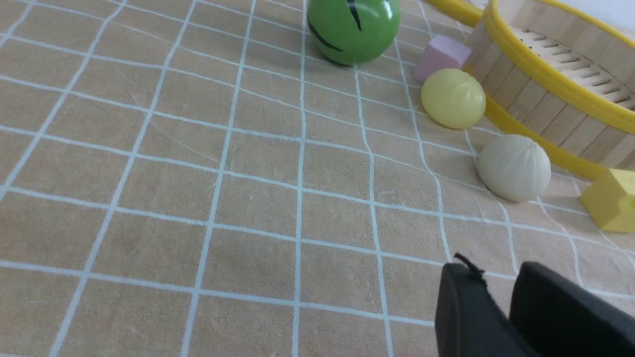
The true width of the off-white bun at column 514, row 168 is 0.054 m.
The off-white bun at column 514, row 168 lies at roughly 0.326 m from the camera.
